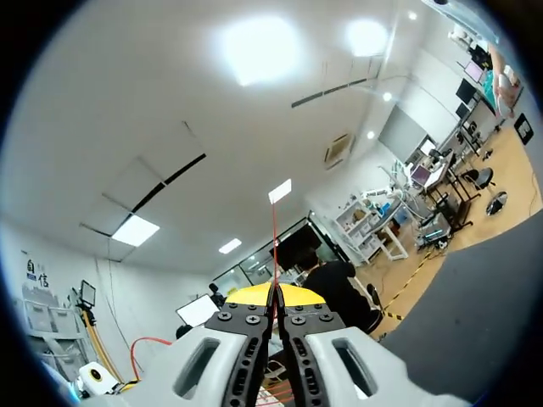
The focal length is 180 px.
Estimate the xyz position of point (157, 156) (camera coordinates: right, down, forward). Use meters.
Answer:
(-1.186, -0.509, 1.456)

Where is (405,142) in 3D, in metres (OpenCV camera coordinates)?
(3.986, -2.011, 4.185)

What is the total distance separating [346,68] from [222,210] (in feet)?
10.425

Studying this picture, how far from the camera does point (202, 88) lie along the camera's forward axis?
3.980 feet

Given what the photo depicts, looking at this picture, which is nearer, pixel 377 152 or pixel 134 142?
pixel 134 142

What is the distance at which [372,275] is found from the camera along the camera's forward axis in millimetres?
3000

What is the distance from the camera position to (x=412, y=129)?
142.87 inches

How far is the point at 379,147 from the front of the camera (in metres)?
5.109

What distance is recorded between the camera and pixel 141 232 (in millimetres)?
2095

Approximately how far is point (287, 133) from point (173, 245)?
2.848m

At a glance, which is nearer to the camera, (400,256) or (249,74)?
(249,74)

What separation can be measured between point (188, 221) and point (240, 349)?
10.038 feet

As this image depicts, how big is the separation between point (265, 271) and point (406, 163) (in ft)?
19.905

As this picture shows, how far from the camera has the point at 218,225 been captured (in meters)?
3.469

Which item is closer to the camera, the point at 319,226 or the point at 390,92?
the point at 390,92

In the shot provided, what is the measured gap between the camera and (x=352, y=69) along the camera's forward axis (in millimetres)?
1970

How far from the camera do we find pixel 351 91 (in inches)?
96.09
